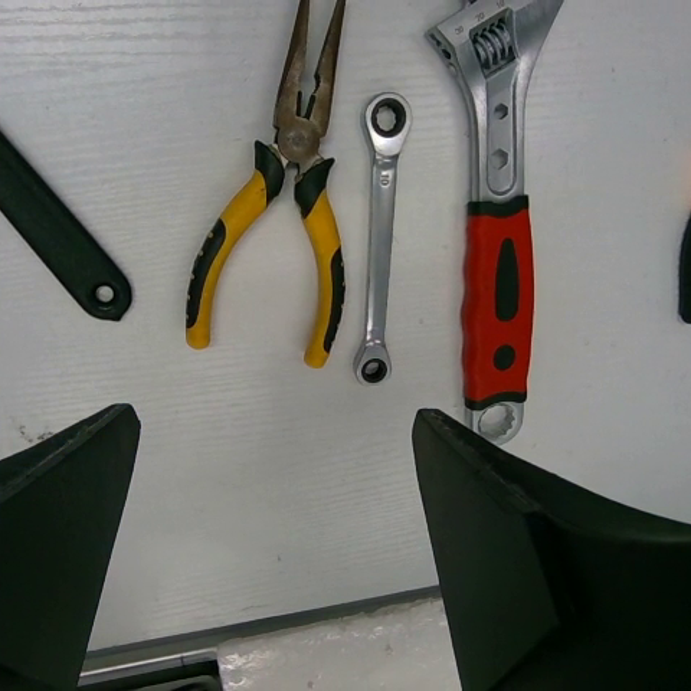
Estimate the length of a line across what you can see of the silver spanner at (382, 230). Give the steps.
Physical span ≈ 13.5 cm
Edges: (377, 384), (388, 94)
Apparent span = √((388 - 377)² + (384 - 94)²) = 290 px
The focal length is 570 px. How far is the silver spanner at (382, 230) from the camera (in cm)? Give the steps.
Depth = focal length × physical span / apparent span = 570 × 13.5 / 290 = 26.5 cm
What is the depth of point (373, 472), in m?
0.31
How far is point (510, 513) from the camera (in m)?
0.08
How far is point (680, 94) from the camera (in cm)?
27.0
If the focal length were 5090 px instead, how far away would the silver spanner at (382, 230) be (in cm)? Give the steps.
Depth = focal length × physical span / apparent span = 5090 × 13.5 / 290 = 236.9 cm
